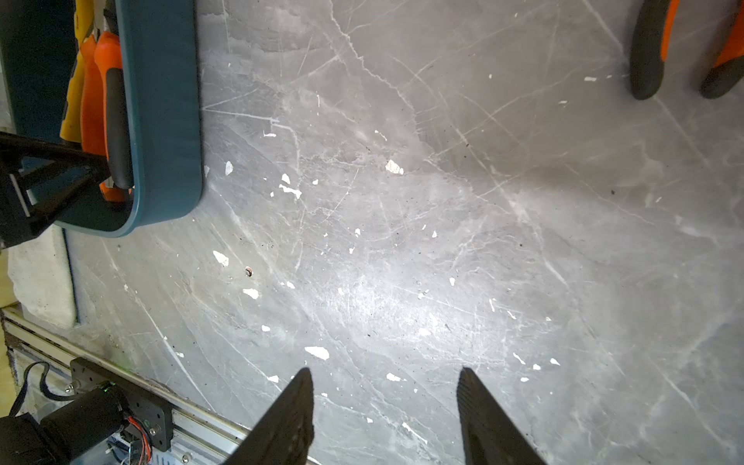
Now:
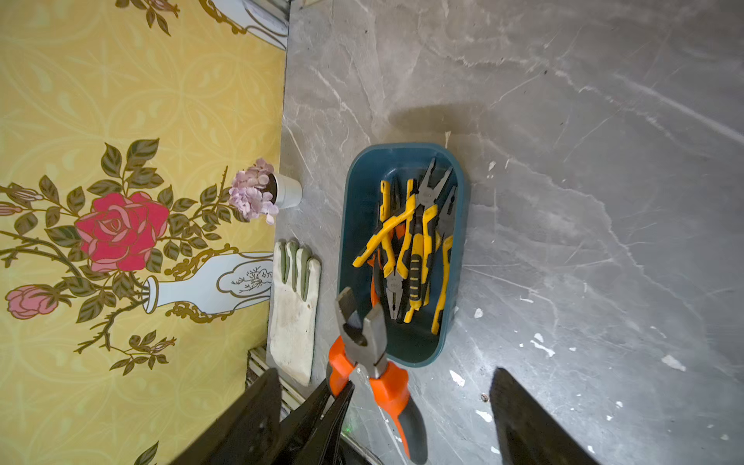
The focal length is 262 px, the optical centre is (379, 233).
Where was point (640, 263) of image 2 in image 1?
[361, 54]
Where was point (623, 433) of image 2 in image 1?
[363, 263]
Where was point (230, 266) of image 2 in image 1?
out of view
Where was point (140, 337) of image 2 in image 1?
out of view
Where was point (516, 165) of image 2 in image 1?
out of view
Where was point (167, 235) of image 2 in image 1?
out of view
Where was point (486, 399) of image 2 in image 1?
[250, 272]
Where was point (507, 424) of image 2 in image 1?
on the gripper
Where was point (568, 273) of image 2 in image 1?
[302, 87]
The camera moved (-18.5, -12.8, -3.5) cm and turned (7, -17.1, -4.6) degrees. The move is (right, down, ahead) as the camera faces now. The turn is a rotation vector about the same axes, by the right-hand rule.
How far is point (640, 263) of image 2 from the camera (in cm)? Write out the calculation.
In image 1: (361, 54)
Lens distortion: small, but non-square pixels can throw off triangulation
Depth by eye ~ 24.3 cm
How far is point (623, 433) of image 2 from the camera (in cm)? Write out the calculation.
In image 1: (363, 263)
Lens distortion: small, but non-square pixels can throw off triangulation
Depth by eye ~ 25.3 cm
